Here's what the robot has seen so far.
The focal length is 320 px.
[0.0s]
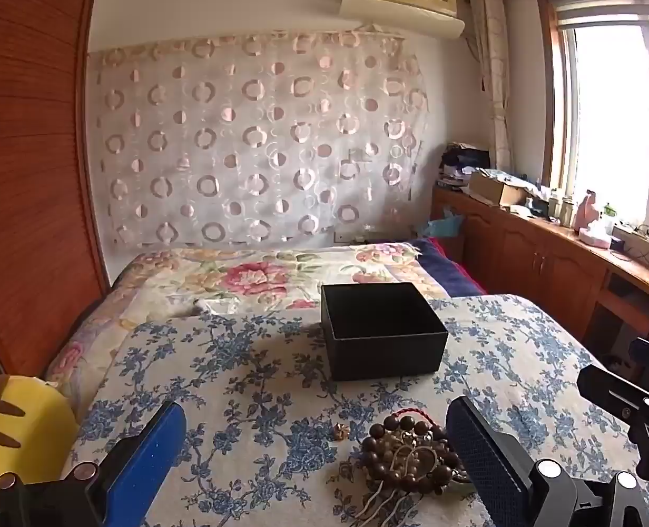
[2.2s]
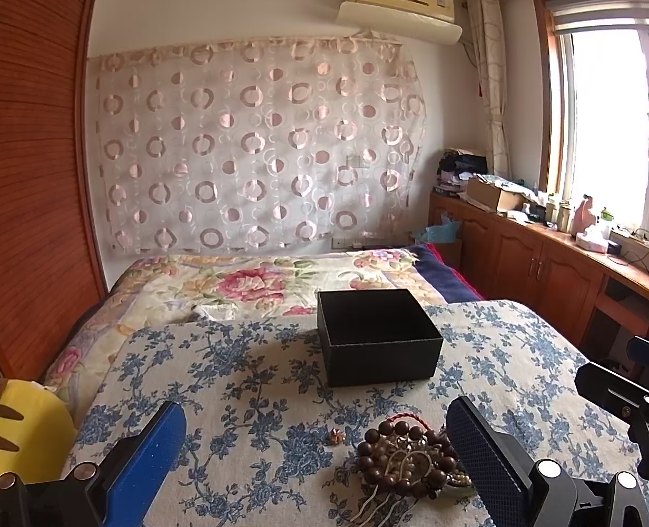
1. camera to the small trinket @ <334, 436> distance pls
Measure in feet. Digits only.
0.9
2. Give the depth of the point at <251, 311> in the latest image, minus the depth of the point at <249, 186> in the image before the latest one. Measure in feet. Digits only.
-3.3
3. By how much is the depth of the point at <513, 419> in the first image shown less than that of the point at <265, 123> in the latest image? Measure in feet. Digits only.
5.5
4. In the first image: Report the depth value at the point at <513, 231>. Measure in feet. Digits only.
5.1
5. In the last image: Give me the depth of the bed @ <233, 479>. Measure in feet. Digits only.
0.7
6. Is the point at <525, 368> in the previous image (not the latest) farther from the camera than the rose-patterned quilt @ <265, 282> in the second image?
No
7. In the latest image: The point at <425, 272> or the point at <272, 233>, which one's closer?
point at <425, 272>
